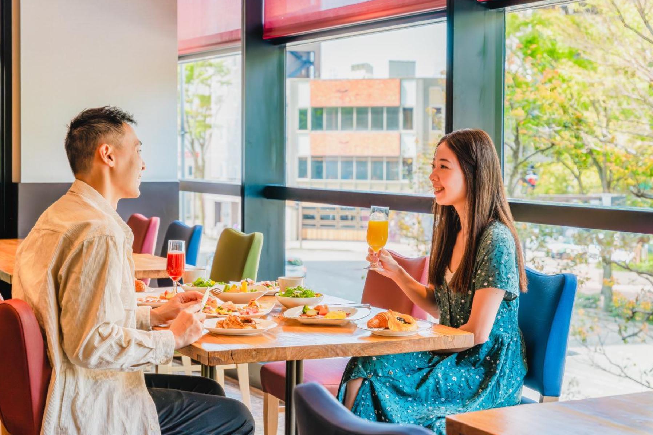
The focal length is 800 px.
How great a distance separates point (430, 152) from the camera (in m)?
4.07

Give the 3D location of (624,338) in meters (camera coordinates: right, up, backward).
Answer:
(1.19, -0.49, -3.19)

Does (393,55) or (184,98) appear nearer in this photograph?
(393,55)

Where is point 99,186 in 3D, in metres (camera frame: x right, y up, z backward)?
(-0.65, 0.09, -2.26)

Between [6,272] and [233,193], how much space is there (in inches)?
77.9

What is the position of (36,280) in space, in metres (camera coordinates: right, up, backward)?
(-0.75, -0.16, -2.06)

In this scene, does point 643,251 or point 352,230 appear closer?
point 643,251

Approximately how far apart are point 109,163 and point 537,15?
2.07 metres

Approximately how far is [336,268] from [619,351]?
6.65 ft

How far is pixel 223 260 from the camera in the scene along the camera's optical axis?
4039 mm

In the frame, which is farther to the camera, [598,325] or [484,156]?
[598,325]

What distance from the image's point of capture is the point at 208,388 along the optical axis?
2.80 metres

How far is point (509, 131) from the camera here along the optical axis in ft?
11.8

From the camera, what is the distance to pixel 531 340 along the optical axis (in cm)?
271

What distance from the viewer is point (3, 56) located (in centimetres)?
541

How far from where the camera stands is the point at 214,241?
6.02m

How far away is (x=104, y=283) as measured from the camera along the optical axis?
6.49 ft

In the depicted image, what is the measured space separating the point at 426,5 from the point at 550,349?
76.6 inches

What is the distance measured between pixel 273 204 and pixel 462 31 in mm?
2097

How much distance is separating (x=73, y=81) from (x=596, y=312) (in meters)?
3.86

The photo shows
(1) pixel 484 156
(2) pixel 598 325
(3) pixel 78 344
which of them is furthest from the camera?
(2) pixel 598 325

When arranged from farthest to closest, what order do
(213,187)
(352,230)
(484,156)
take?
(213,187) > (352,230) > (484,156)

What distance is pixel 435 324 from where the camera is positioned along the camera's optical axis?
2511mm
